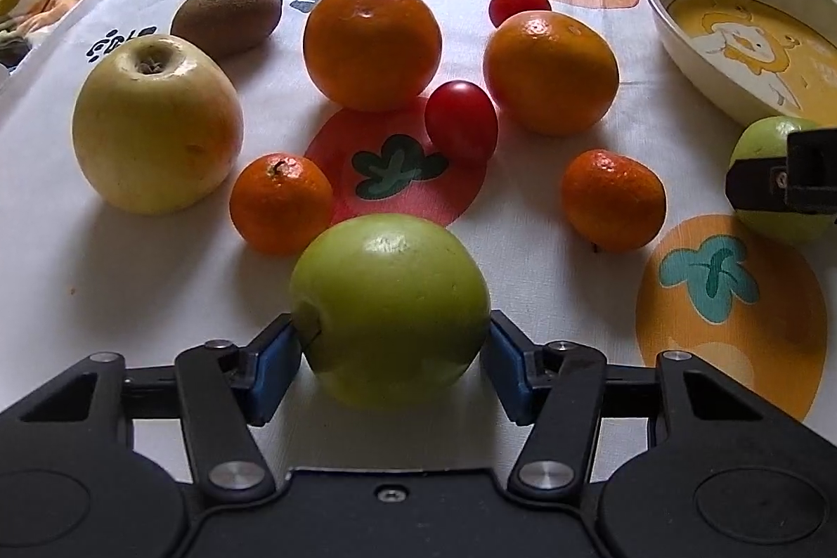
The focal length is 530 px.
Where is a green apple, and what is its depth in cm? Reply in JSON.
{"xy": [391, 309], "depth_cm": 11.9}
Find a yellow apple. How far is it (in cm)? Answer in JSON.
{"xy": [155, 123], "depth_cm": 17.4}
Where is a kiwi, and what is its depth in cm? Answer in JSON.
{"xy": [227, 14], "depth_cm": 25.3}
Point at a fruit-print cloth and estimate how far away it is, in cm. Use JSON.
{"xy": [50, 281], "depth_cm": 18.8}
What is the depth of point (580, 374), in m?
0.091
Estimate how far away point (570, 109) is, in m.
0.200
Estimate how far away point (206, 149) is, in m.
0.187
